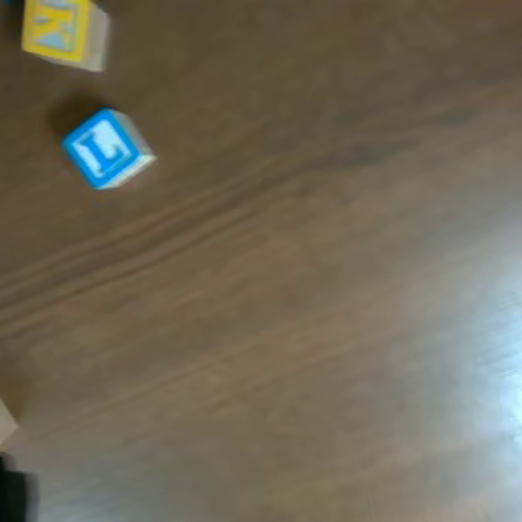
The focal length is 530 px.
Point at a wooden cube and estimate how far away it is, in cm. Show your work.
Location: (64, 23)
Endpoints: (23, 29), (106, 37)
Size in the image = sqrt((106 - 23)^2 + (37 - 29)^2) = 83 px
Actual size: about 4.0 cm
Distance = focal length * actual size / size in the image = 530 * 4.0 / 83 = 25.5 cm
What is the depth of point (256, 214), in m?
0.309
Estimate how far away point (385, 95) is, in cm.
29.0
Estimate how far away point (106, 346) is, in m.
0.332
